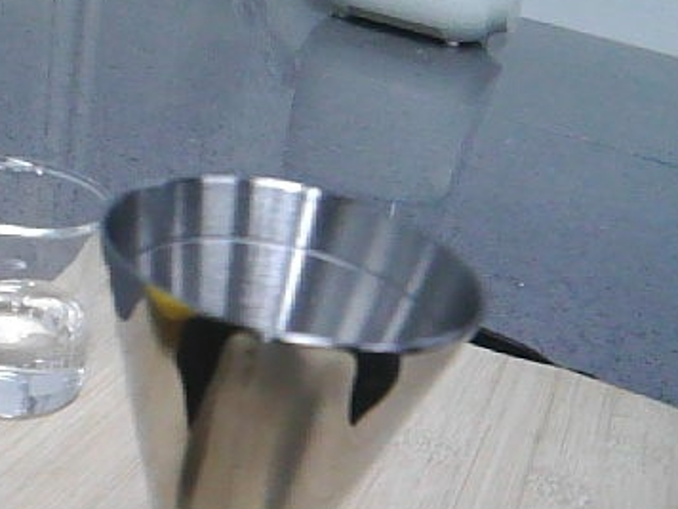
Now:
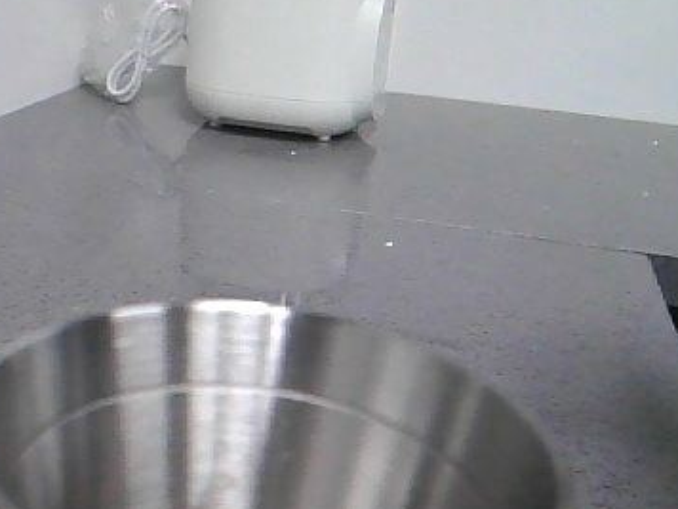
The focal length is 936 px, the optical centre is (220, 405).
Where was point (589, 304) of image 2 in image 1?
out of view
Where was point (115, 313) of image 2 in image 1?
moved
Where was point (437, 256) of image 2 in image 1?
[553, 159]
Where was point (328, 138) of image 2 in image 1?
[456, 43]
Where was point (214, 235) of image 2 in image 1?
[331, 105]
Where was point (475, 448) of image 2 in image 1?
moved
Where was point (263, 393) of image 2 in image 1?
moved
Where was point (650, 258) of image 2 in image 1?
out of view
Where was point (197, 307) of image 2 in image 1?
moved
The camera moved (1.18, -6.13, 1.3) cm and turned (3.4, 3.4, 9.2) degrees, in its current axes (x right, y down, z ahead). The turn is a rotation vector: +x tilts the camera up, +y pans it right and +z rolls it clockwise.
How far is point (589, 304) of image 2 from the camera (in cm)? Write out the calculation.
Same point in image 1: out of view, so can't triangulate
Depth ≈ 63.3 cm
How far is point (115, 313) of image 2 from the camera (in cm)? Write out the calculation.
Same point in image 1: it moved, so can't triangulate
Depth ≈ 8.9 cm
